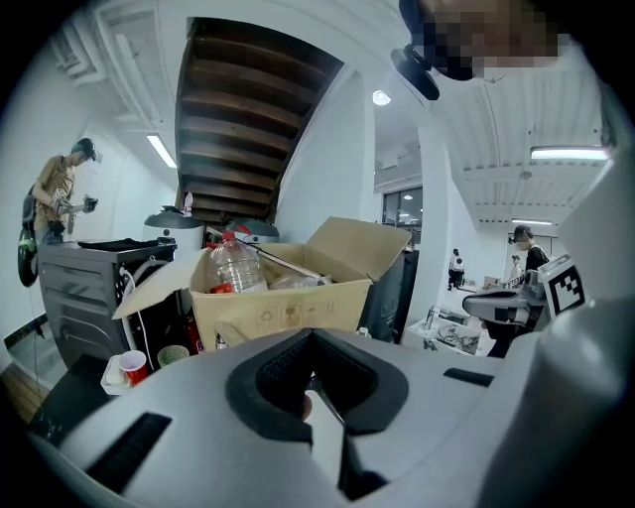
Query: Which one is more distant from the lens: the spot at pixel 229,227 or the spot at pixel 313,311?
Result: the spot at pixel 229,227
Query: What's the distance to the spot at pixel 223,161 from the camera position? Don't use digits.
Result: one hundred thirty-six centimetres
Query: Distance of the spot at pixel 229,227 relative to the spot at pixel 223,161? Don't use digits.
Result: eighty-six centimetres
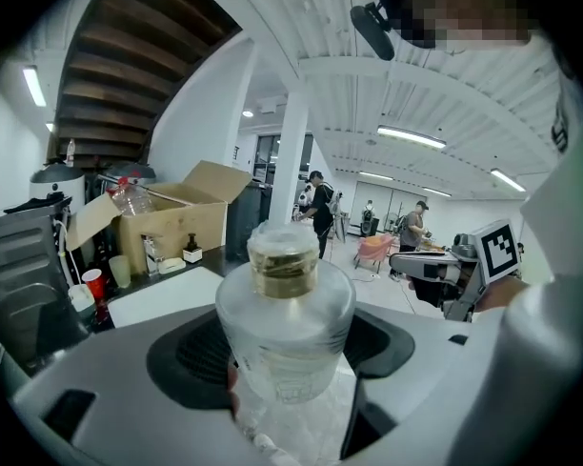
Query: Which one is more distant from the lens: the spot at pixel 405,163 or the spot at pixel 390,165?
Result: the spot at pixel 390,165
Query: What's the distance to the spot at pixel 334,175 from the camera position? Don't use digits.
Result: five hundred sixteen centimetres
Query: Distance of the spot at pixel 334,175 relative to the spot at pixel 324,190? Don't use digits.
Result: three hundred seventy-four centimetres
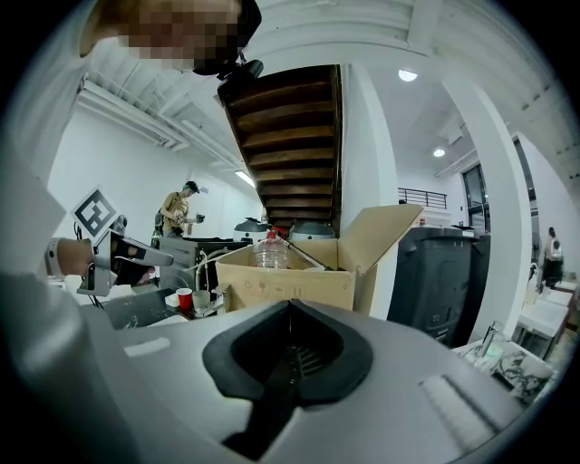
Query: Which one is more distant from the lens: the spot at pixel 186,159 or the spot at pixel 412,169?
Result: the spot at pixel 412,169
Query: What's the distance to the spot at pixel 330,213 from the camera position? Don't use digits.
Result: two hundred thirty centimetres
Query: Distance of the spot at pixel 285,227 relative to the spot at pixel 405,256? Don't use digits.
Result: two hundred seven centimetres
